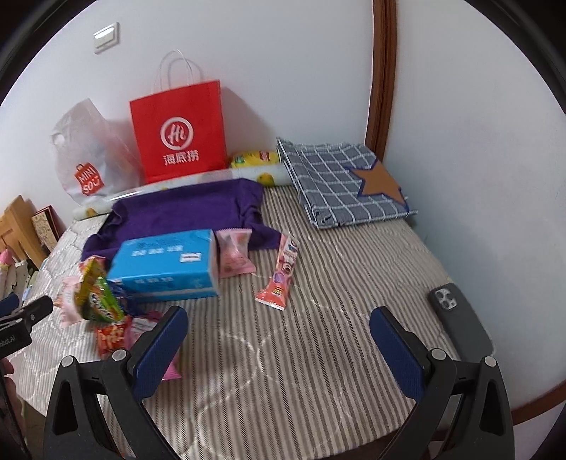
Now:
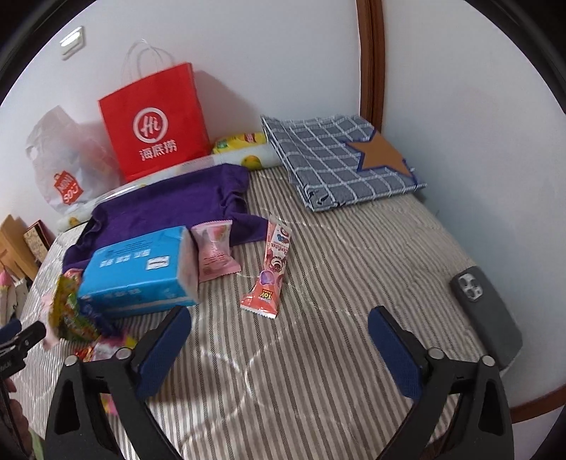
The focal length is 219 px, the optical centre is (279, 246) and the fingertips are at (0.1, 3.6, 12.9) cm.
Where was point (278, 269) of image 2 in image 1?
[288, 271]
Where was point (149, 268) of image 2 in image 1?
[183, 261]
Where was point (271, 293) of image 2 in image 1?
[282, 290]
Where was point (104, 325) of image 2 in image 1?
[133, 307]
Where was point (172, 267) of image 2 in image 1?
[203, 262]
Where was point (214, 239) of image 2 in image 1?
[237, 243]
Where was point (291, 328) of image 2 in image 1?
[296, 318]
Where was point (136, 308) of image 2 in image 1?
[166, 294]
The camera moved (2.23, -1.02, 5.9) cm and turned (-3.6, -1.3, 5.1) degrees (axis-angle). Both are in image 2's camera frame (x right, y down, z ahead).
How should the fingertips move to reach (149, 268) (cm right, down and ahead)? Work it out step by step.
Match in image 1: (183, 261)
Lens distortion: too large to triangulate
Depth ~ 19.6 cm
Right of the camera ~ -13.4 cm
Down from the camera ~ 2.3 cm
Offset = (right, down, depth) - fingertips = (-13.4, 2.3, 19.6) - (0.1, 3.6, 12.9) = (-13.5, -1.3, 6.7) cm
If I closed now, would that point be between the fingertips? no
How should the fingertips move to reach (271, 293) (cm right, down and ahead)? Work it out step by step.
Match in image 1: (282, 290)
Lens distortion: small
Without the rotation = (282, 290) rotated by (3.6, 1.3, -5.1) degrees = (290, 275)
Disparity in x = 290 - 271 = 19 px
Pixels from centre = 290 - 279 = 11 px
Depth = (focal length * move right - pixels from centre * move ahead) / disparity = (219 * 2.23 - 11 * 5.9) / 19 = (488.37 - 64.9) / 19 = 423.47 / 19 = 22.3 cm
Right of the camera = (x - centre x) * depth / focal length = (271 - 279) * 22.3 / 219 = -0.8 cm
Down from the camera = (y - centre y) * depth / focal length = (293 - 246) * 22.3 / 219 = 4.8 cm
Offset = (right, down, depth) - fingertips = (-0.8, 4.8, 22.3) - (0.1, 3.6, 12.9) = (-0.9, 1.2, 9.4) cm
If I closed now, would that point be between the fingertips? no
